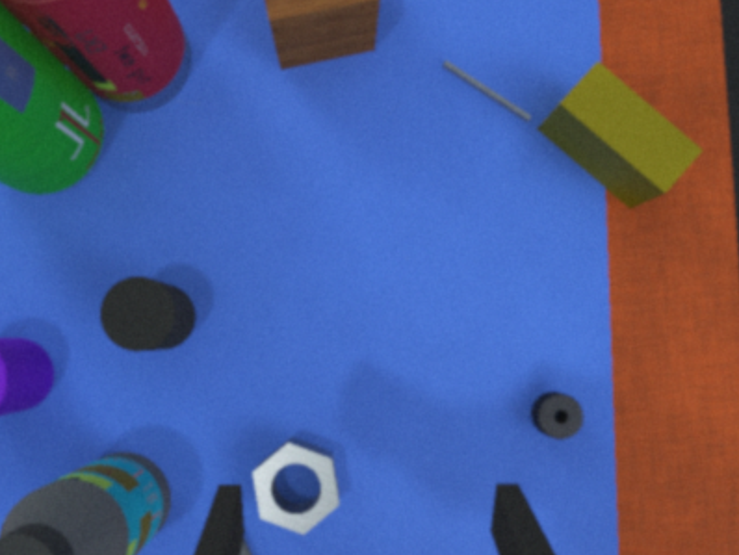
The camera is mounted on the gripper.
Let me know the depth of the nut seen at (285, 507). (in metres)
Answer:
0.296m
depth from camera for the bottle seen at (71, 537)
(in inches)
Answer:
8.6in
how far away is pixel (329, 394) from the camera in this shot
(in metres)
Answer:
0.316m
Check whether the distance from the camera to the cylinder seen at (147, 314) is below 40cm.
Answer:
yep
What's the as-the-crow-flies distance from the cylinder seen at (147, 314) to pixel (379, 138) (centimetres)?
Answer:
14.8cm
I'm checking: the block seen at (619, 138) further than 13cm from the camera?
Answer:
yep
